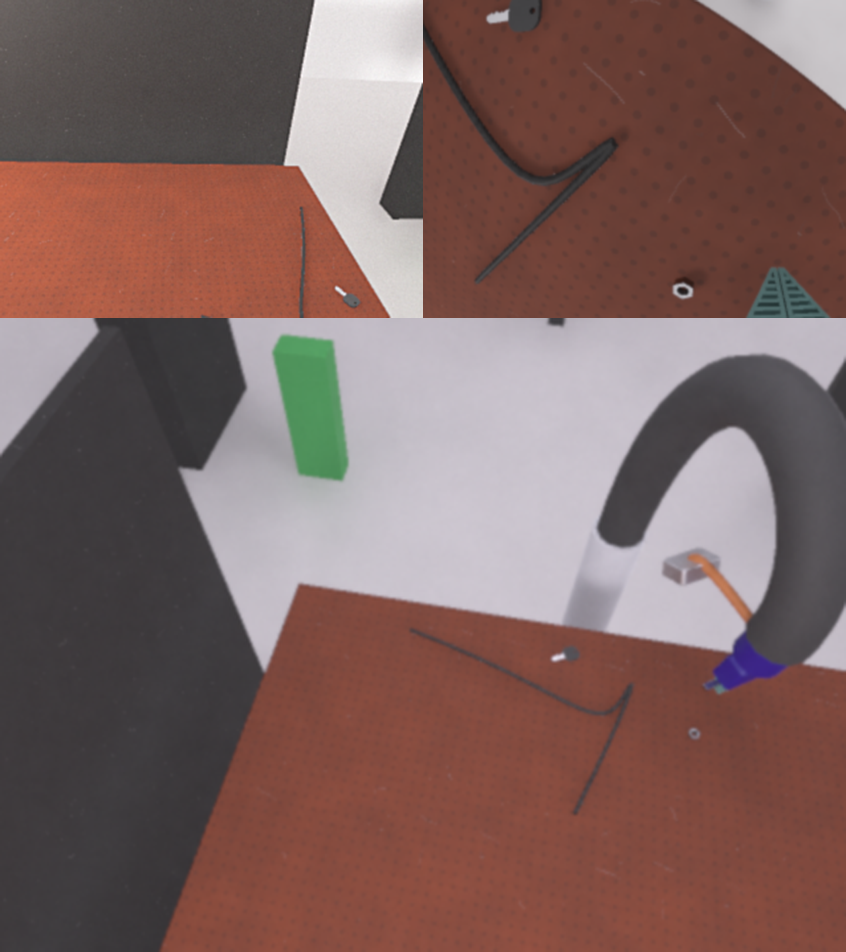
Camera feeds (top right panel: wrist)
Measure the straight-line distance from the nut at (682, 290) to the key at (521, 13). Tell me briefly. The distance is about 0.203 m.
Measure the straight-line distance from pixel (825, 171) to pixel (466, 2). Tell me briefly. The distance is about 0.251 m.
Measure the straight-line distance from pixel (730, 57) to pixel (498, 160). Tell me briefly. The distance is about 0.166 m.
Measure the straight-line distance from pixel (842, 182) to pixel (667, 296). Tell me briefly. The distance is about 0.141 m.
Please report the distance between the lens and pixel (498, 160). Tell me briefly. It's roughly 0.217 m from the lens.
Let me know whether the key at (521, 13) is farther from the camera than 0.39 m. Nope
